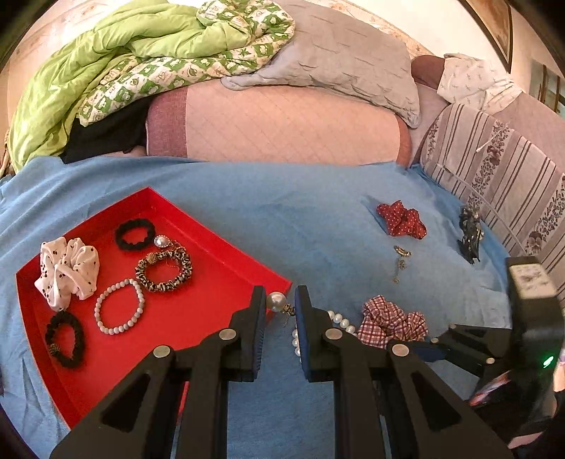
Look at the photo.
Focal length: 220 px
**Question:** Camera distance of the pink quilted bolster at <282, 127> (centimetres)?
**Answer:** 46.3 cm.

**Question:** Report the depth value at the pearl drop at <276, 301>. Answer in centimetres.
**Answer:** 12.8 cm.

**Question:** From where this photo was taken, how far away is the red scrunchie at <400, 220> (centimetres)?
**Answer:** 33.3 cm.

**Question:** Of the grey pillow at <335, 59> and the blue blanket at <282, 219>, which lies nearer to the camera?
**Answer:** The blue blanket.

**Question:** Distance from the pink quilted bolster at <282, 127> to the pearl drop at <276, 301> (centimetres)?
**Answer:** 44.5 cm.

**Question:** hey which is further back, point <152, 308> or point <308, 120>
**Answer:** Point <308, 120>.

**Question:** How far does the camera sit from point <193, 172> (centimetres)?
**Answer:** 37.8 cm.

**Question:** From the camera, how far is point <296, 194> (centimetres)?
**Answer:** 37.5 cm.

